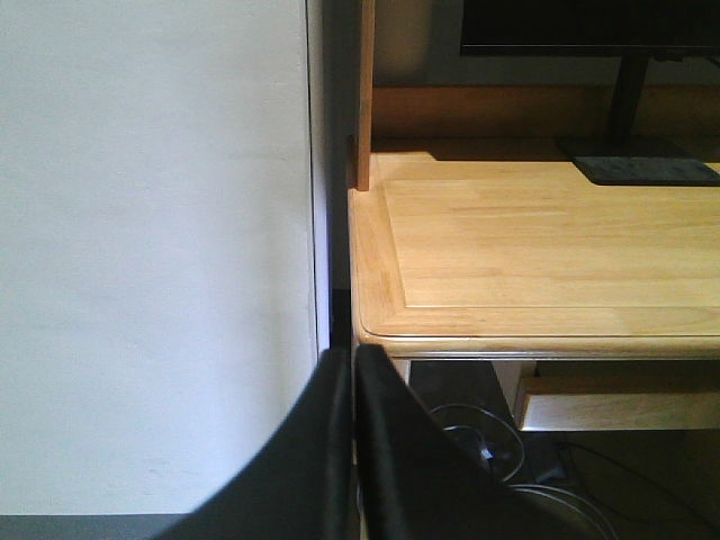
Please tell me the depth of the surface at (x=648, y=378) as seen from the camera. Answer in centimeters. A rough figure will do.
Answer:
50cm
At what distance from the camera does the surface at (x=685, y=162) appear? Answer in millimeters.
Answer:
784mm
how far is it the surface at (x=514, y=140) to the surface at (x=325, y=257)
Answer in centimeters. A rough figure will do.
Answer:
35cm
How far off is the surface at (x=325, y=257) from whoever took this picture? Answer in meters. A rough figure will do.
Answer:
0.88m
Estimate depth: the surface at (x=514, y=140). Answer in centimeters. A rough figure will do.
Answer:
89cm
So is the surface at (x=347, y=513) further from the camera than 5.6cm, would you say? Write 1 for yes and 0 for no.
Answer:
1
